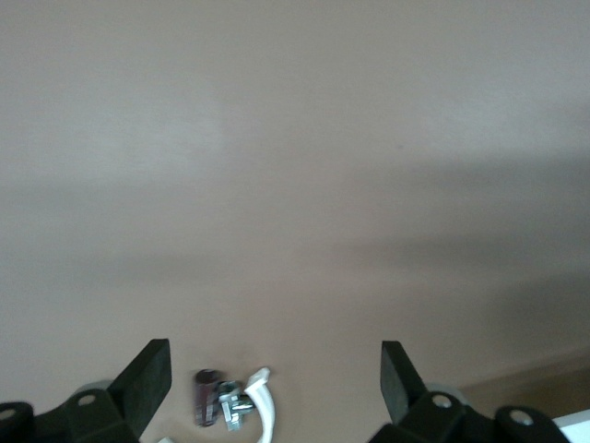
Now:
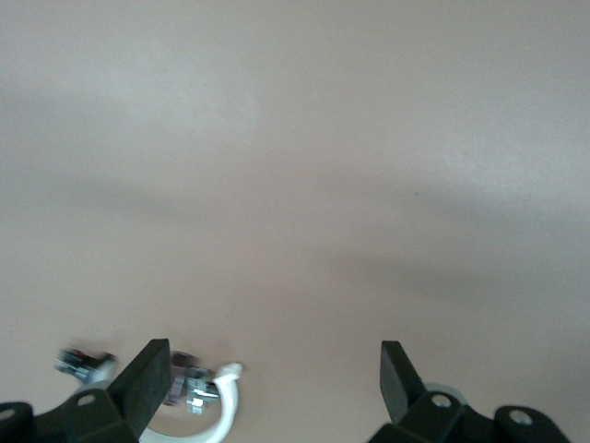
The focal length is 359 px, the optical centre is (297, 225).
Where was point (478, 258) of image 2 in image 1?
[486, 202]
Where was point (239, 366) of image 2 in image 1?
[267, 370]
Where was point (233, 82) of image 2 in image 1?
[193, 87]
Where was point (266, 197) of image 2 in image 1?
[252, 191]
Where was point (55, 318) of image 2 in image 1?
[80, 361]
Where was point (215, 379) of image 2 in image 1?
[246, 389]
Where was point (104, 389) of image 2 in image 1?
on the gripper
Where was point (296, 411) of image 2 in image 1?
[337, 407]
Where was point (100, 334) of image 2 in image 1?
hidden
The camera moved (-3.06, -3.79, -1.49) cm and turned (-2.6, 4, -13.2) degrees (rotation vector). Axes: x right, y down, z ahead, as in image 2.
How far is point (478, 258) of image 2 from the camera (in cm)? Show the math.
In image 1: (486, 202)
Lens distortion: small
Without the rotation = (486, 202) rotated by (2.6, -4, 13.2) degrees = (458, 226)
Shift in y = 226 - 258 = -32 px
Pixels from centre = 226 - 225 = 1 px
Depth = (focal length * move down - pixels from centre * move ahead) / shift = (359 * (-3.79) - 1 * (-1.49)) / (-32) = (-1360.61 - (-1.49)) / (-32) = -1359.12 / (-32) = 42.5 cm
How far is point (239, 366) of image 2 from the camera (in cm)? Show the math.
In image 1: (267, 370)
Lens distortion: small
Without the rotation = (267, 370) rotated by (2.6, -4, 13.2) degrees = (212, 340)
Shift in x = 212 - 239 = -27 px
Pixels from centre = 212 - 297 = -85 px
Depth = (focal length * move right - pixels from centre * move ahead) / shift = (359 * (-3.06) - (-85) * (-1.49)) / (-27) = (-1098.54 - 126.65) / (-27) = -1225.19 / (-27) = 45.4 cm
